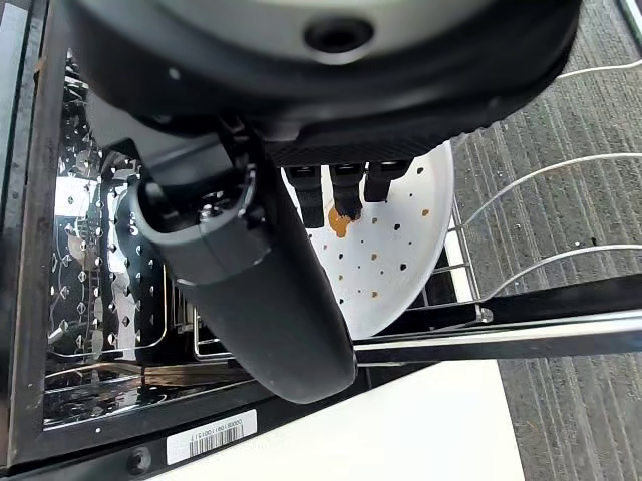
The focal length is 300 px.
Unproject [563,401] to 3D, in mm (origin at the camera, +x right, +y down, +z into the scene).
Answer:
(414, 256, 510)

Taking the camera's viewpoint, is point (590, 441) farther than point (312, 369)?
Yes

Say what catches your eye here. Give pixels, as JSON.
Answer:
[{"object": "plate", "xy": [402, 246]}]

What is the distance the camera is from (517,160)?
1.978ft

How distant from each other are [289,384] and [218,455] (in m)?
0.177

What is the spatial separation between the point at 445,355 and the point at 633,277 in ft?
0.300

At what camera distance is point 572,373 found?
0.506 meters

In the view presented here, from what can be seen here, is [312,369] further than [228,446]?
No

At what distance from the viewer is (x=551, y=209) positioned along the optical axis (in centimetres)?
55.7

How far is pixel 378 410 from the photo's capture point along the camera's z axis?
0.322m

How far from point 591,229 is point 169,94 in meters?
0.679

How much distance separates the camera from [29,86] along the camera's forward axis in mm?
186

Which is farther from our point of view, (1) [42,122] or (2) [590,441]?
(2) [590,441]

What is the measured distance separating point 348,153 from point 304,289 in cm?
3.5

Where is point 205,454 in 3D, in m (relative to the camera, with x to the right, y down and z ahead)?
(-0.082, 0.145, 0.216)

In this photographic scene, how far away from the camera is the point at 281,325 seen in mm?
75

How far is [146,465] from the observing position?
7.59 inches

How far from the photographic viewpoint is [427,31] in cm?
4.4
